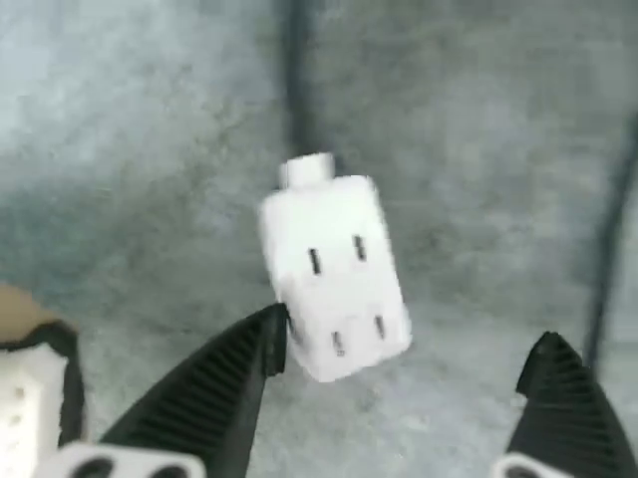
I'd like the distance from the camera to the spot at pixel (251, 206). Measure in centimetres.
It's about 12.8 cm away.
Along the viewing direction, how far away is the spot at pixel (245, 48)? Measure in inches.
That's 4.4 in.
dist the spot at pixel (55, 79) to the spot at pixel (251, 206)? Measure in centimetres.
Best guess: 5.8 cm.
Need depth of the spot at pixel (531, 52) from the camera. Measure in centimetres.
It's about 11.1 cm away.
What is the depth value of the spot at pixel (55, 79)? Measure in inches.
The camera is 4.4 in from the spot at pixel (55, 79).
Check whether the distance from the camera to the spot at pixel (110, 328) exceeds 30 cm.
No.
